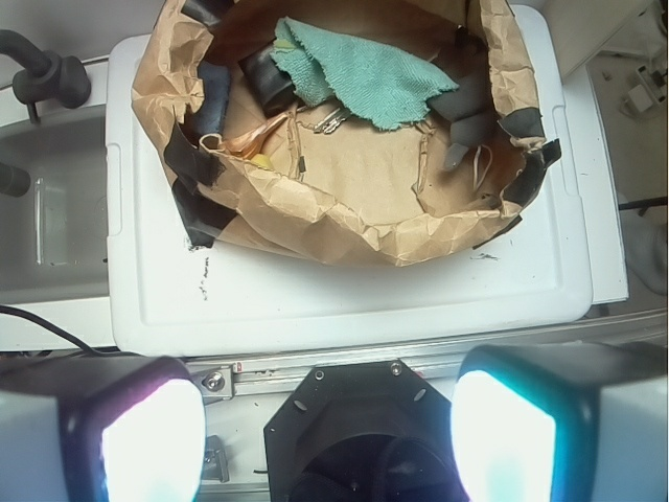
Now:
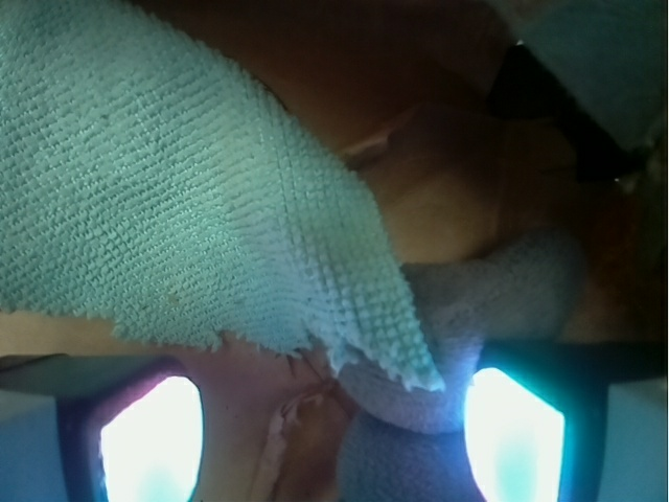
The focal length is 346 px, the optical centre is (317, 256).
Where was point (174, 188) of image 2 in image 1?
[383, 81]
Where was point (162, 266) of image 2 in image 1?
[382, 103]
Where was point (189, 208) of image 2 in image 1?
[387, 86]
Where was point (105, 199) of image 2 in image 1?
[368, 86]
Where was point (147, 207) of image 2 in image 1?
[377, 87]
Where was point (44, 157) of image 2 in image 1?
[354, 78]
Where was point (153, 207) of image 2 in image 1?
[379, 87]
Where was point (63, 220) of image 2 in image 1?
[360, 92]
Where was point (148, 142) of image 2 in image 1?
[377, 71]
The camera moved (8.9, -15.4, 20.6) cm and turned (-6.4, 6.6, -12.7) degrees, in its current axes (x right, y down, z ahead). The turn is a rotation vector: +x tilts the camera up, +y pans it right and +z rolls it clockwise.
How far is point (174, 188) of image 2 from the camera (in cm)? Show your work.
Same point in image 1: (383, 81)
Lens distortion: small
With the camera's turn undone = (383, 81) rotated by (6.4, -6.6, 12.7) degrees = (388, 50)
Shift in x = 388 - 174 = 214 px
Pixels from centre = 388 - 317 = 71 px
Depth = (focal length * move right - pixels from centre * move ahead) / shift = (346 * 8.9 - 71 * 20.6) / 214 = (3079.4 - 1462.6) / 214 = 1616.8 / 214 = 7.6 cm
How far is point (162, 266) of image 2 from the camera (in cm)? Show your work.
Same point in image 1: (382, 103)
Lens distortion: small
With the camera's turn undone = (382, 103) rotated by (6.4, -6.6, 12.7) degrees = (381, 73)
Shift in x = 381 - 162 = 219 px
Pixels from centre = 381 - 317 = 64 px
Depth = (focal length * move right - pixels from centre * move ahead) / shift = (346 * 8.9 - 64 * 20.6) / 219 = (3079.4 - 1318.4) / 219 = 1761 / 219 = 8.0 cm
